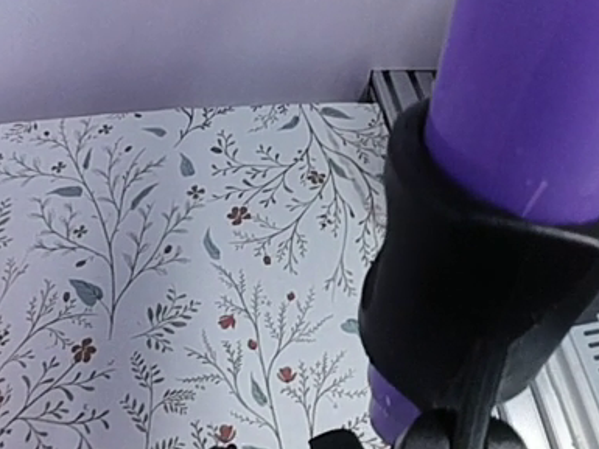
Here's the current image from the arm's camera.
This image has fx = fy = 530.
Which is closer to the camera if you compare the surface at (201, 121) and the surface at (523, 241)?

The surface at (523, 241)

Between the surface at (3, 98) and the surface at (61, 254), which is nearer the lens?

The surface at (61, 254)

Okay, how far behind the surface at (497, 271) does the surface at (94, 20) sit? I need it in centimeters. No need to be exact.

42 centimetres

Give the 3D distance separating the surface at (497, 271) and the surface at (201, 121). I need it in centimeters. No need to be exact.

46 centimetres

